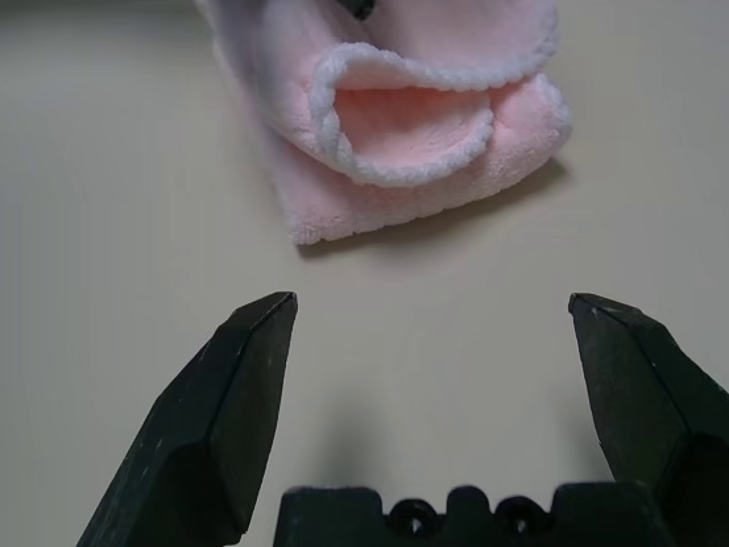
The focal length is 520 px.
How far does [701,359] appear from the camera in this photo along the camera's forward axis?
0.181 m

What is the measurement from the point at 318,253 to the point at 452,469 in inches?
3.54

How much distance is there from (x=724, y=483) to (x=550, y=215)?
0.156 meters

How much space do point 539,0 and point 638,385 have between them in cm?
19.4

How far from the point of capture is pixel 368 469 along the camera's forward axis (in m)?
0.153

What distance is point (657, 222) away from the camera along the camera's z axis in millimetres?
218

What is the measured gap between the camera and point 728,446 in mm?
71

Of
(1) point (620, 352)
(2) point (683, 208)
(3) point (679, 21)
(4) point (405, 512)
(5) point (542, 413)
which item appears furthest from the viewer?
(3) point (679, 21)

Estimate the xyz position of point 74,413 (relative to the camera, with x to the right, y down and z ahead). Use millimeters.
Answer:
(-87, 42, 157)

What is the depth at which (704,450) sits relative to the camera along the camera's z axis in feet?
0.242

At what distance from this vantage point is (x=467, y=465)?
0.155 metres

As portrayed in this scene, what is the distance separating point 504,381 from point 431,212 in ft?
0.241

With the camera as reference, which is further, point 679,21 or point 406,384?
point 679,21

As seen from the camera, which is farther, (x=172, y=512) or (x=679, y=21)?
(x=679, y=21)

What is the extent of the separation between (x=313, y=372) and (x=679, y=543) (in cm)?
11.2

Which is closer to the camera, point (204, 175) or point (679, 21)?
point (204, 175)

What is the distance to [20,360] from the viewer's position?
166 mm

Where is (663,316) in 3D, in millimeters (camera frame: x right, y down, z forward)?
(112, 16, 190)

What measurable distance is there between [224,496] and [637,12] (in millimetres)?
374

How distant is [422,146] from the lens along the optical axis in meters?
0.202

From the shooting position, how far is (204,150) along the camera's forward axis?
8.90 inches

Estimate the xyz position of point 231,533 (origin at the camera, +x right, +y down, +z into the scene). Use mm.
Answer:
(-22, 43, 86)

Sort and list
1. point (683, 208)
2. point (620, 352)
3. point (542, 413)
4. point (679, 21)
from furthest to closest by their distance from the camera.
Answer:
point (679, 21)
point (683, 208)
point (542, 413)
point (620, 352)
